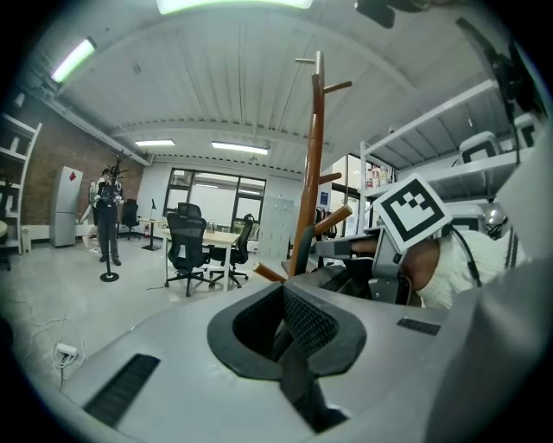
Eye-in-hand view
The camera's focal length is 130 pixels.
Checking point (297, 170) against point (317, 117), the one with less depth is point (317, 117).
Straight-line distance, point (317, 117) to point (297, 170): 13.8 ft.
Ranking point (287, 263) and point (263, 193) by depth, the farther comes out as point (263, 193).
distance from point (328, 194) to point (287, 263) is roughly 9.3 ft
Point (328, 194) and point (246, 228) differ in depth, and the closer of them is point (246, 228).
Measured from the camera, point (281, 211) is 12.3 ft away.
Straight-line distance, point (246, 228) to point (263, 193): 8.2 ft.
